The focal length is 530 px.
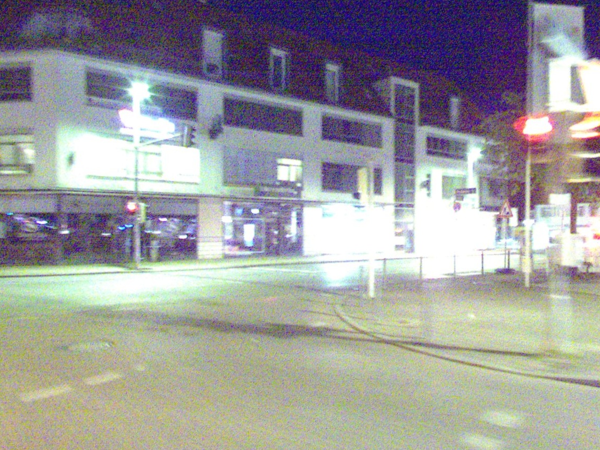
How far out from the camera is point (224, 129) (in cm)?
3216

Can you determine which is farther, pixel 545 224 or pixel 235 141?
pixel 545 224

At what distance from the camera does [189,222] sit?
112 feet

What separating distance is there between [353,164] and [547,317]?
29.9 metres

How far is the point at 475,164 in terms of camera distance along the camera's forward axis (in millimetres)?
48025

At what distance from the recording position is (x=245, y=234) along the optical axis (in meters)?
41.2

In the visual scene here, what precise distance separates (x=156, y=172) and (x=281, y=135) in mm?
8859

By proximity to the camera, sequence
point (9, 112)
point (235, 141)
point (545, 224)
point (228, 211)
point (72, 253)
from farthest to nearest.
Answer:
point (545, 224) > point (228, 211) > point (235, 141) > point (72, 253) > point (9, 112)

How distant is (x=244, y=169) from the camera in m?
33.2

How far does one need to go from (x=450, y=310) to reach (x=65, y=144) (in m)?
22.3

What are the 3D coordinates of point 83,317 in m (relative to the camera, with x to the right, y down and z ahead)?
(-4.38, 1.83, 11.17)

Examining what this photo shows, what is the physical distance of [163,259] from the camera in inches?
1171

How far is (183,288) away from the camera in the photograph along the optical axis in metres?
16.8

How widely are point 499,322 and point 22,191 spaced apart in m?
23.1

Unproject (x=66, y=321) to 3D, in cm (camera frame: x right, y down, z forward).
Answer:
(-443, 180, 1049)

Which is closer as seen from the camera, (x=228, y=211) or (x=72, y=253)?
(x=72, y=253)

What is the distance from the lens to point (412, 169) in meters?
43.0

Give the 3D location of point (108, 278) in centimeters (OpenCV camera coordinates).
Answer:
(-771, 212, 2212)

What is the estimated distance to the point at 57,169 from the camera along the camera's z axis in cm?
2665

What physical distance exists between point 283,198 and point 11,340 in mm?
24556

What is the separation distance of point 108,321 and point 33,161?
19484 millimetres

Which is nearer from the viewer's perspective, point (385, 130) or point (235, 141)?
point (235, 141)

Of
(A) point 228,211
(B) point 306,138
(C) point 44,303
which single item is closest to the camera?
(C) point 44,303
